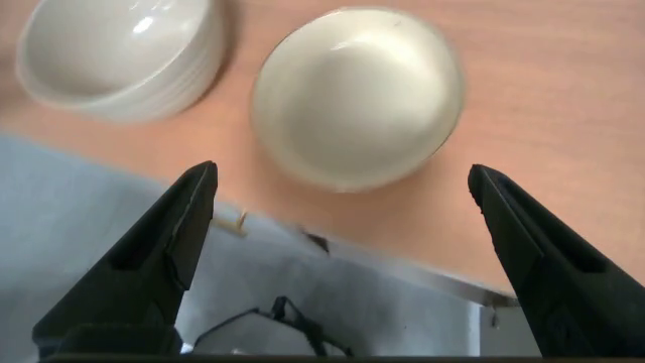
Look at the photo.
- The deep bowl at column 115, row 50 nearer to the lens than the point at column 209, row 26? Return a boolean.
- false
- how far between the dish at column 359, row 96 and the deep bowl at column 115, row 50
(in inches) No need to be exact. Say it as you would aloud.
- eight inches
- Please determine how far apart the point at column 284, row 15 and the point at column 209, row 26 are. (in inches) No need to be exact. Say it as you would aloud.
- four inches
- Give me the range from the camera to the dish at column 359, row 96. (in inches) No need to be exact. Say it as you would aloud.
- ten inches
- How far does the camera sit from the point at column 499, row 25? (in inches) No need to be exact. Say it as you would aloud.
- ten inches
- In this picture, how far from the camera is the point at column 415, row 313? (in inches) No need to be exact. Say it as you would aloud.
- thirty-five inches
